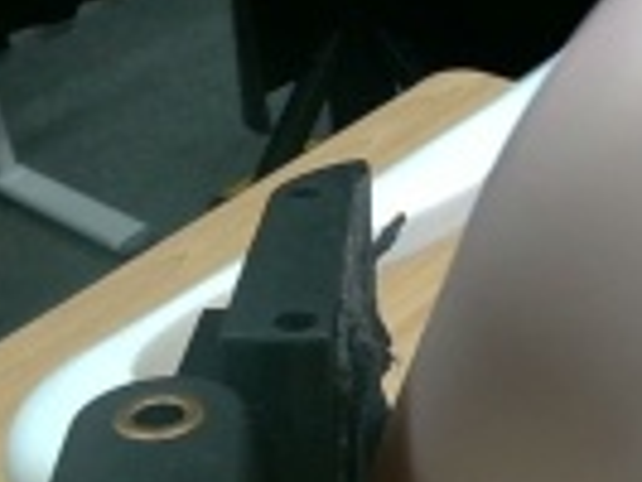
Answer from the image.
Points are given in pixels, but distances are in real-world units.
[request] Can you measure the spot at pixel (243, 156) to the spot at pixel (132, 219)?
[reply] The straight-line distance between the spot at pixel (243, 156) and the spot at pixel (132, 219) is 0.9 ft.
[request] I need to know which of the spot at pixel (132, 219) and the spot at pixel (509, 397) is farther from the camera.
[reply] Between the spot at pixel (509, 397) and the spot at pixel (132, 219), the one that lies farther from the camera is the spot at pixel (132, 219).
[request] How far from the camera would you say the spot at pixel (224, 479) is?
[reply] Relative to the camera, the spot at pixel (224, 479) sits at a depth of 0.2 ft.
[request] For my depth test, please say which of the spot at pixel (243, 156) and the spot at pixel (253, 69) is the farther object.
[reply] Of the spot at pixel (243, 156) and the spot at pixel (253, 69), the one sitting further away is the spot at pixel (243, 156).
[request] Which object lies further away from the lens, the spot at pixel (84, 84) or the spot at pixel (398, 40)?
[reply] Comparing the spot at pixel (84, 84) with the spot at pixel (398, 40), the object at greater depth is the spot at pixel (84, 84).
